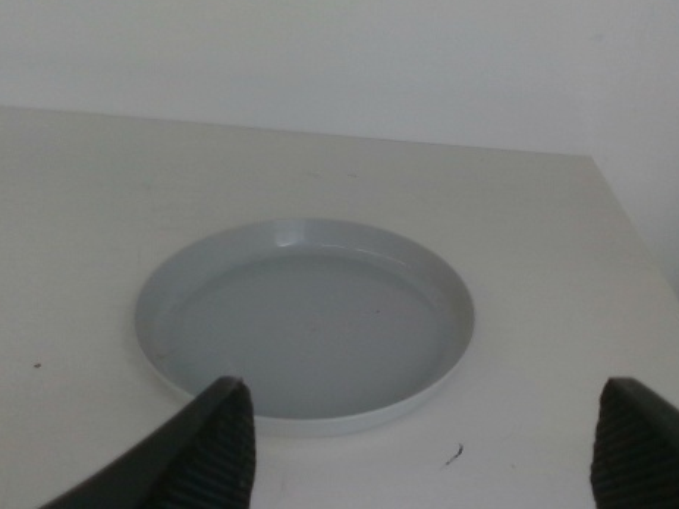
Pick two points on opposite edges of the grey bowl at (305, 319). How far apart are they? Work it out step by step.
True size ≈ 18.7 cm
Edges: (142, 287), (463, 350)
Size in the image = √((463 − 142)² + (350 − 287)²) = 327 px
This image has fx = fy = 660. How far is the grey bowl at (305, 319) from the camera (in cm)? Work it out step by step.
Distance = focal length × true size / size in the image = 660 × 18.7 / 327 = 37.7 cm
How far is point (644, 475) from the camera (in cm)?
9.9
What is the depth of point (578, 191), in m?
0.587
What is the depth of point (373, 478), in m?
0.301
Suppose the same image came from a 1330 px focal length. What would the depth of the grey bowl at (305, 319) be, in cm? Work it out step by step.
Distance = focal length × true size / size in the image = 1330 × 18.7 / 327 = 76.1 cm
